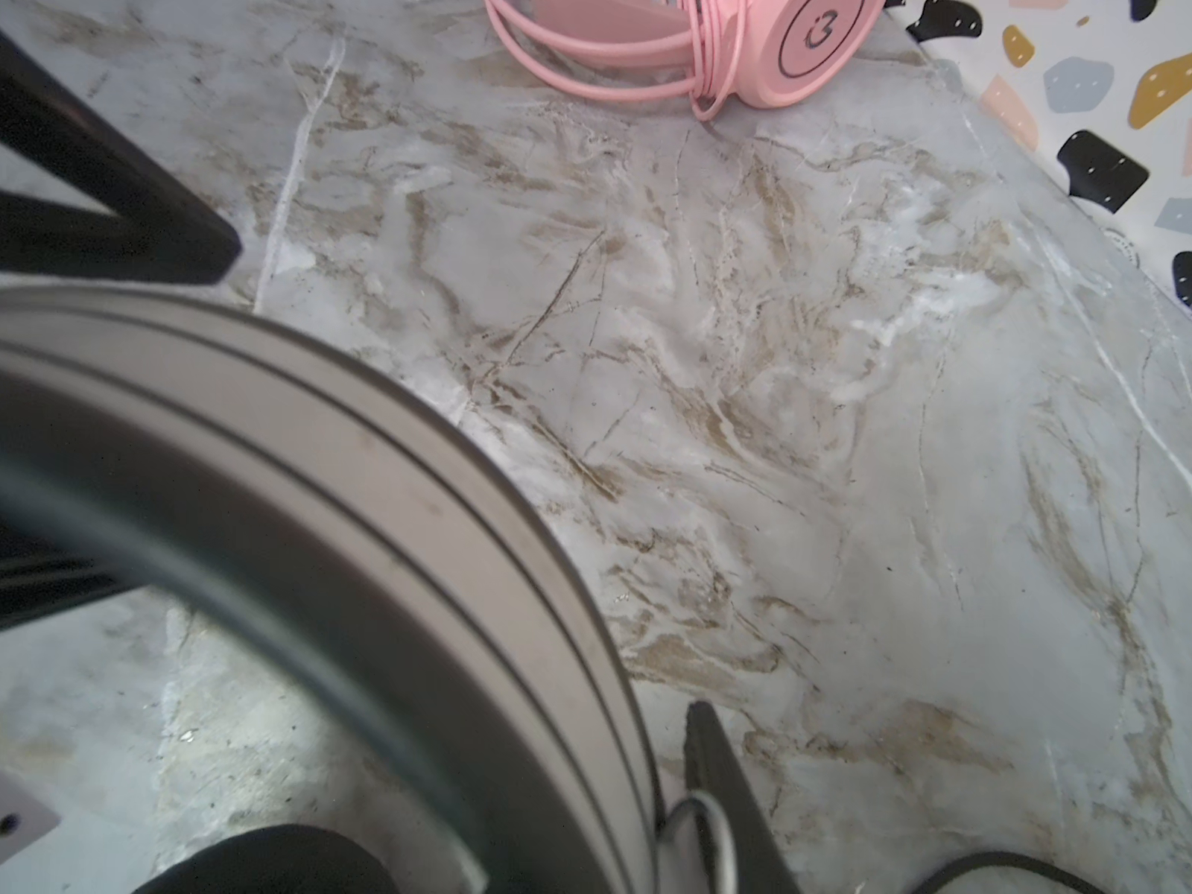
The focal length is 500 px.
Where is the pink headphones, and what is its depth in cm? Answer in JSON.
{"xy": [763, 51], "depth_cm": 26.3}
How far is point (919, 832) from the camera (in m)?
0.213
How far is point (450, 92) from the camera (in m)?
0.282
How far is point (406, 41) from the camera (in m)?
0.287
